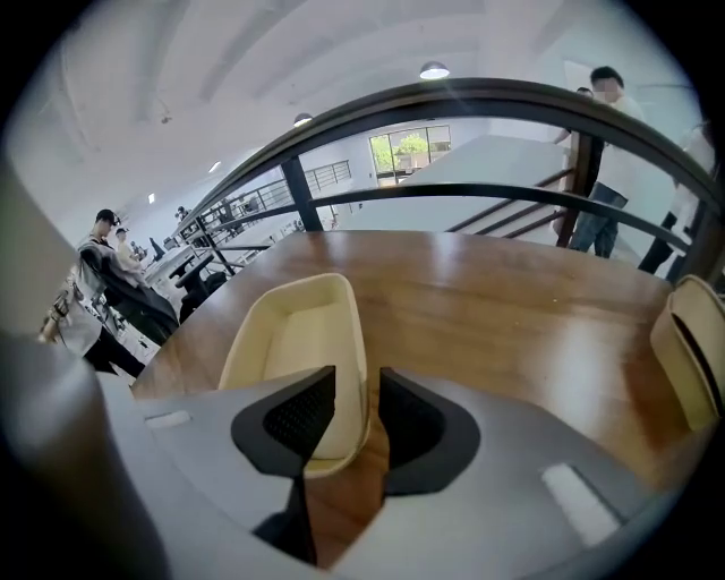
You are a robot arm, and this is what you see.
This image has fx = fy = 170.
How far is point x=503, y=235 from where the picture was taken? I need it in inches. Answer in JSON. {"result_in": 54.8}
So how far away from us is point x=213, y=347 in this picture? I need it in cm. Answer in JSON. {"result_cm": 19.5}
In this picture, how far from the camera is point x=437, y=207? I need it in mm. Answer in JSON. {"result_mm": 1581}
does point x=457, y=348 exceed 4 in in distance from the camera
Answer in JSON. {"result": true}
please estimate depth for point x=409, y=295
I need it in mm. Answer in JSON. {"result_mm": 196}
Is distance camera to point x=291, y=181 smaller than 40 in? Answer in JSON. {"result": true}
